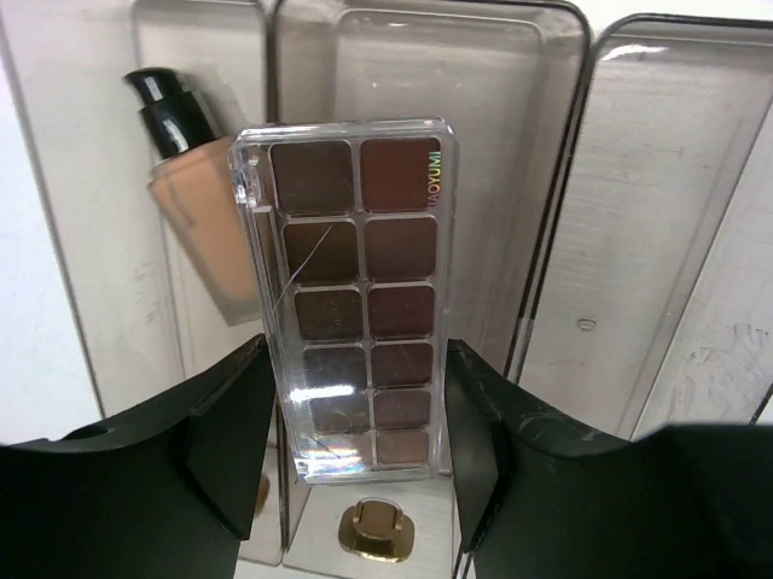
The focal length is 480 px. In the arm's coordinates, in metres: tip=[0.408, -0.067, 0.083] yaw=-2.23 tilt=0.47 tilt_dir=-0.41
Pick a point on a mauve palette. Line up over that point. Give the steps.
Mauve palette: pixel (356, 308)
Spot straight below the gripper: (360, 347)
Gap right in the picture ≈ 0.002 m
Gap up in the picture ≈ 0.019 m
Picture right, in the arm's axes = (cos(yaw), sin(yaw)) = (cos(-2.23), sin(-2.23)) = (-0.612, -0.790)
Picture up, in the arm's axes = (-sin(yaw), cos(yaw)) = (0.790, -0.612)
Move = gap right * picture right + gap up * picture up = 0.002 * (-0.612, -0.790) + 0.019 * (0.790, -0.612) = (0.014, -0.013) m
Target = tip + move = (0.408, -0.067) + (0.014, -0.013) = (0.422, -0.080) m
Length of the move = sqrt(0.014^2 + (-0.013)^2) = 0.019 m
Lined up before the move (within 0.02 m)? 0.019 < 0.02, so yes
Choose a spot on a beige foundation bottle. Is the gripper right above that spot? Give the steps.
Beige foundation bottle: pixel (199, 229)
Spot straight below the gripper: (360, 347)
Gap right in the picture ≈ -0.067 m
Gap up in the picture ≈ 0.025 m
Picture right, in the arm's axes = (cos(yaw), sin(yaw)) = (cos(-2.23), sin(-2.23)) = (-0.612, -0.790)
Picture up, in the arm's axes = (-sin(yaw), cos(yaw)) = (0.790, -0.612)
Move = gap right * picture right + gap up * picture up = -0.067 * (-0.612, -0.790) + 0.025 * (0.790, -0.612) = (0.061, 0.038) m
Target = tip + move = (0.408, -0.067) + (0.061, 0.038) = (0.469, -0.029) m
Length of the move = sqrt(0.061^2 + 0.038^2) = 0.072 m
Lined up (within 0.02 m)? 0.072 >= 0.02, so no
